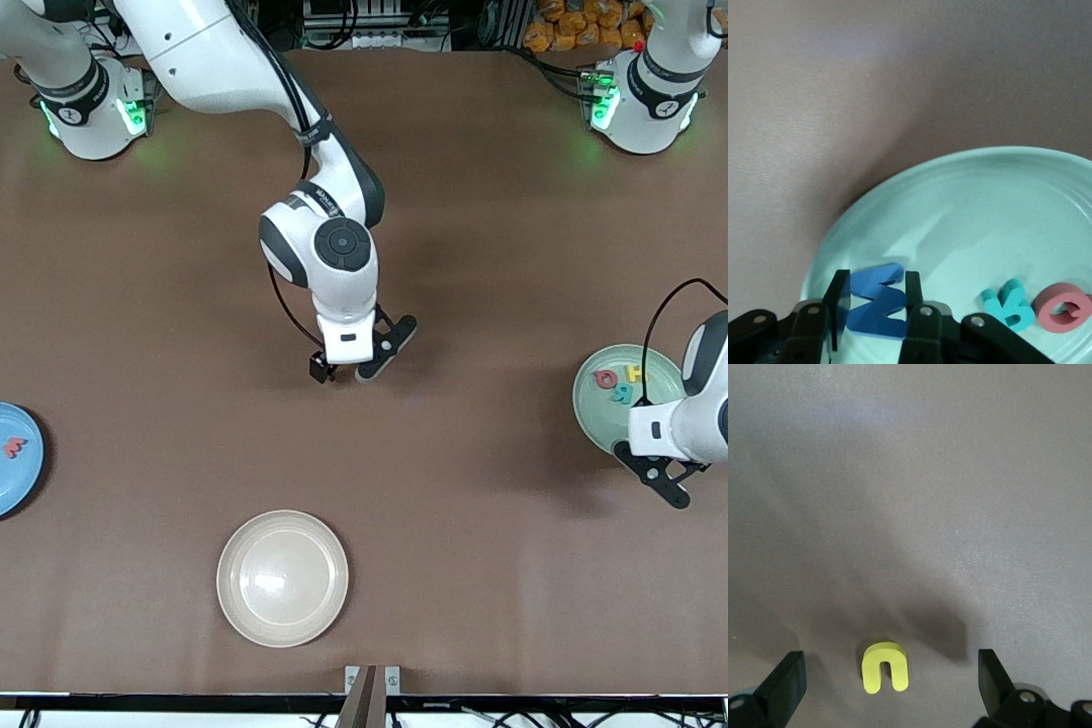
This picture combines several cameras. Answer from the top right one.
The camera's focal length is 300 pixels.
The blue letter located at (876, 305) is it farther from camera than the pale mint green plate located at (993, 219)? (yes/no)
no
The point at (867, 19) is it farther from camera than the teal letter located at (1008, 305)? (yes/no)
no
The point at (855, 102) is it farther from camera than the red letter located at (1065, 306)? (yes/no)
no
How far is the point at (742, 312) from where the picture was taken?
around 18 centimetres
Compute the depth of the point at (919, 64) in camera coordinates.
around 14 centimetres
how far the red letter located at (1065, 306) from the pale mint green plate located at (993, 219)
around 8 centimetres
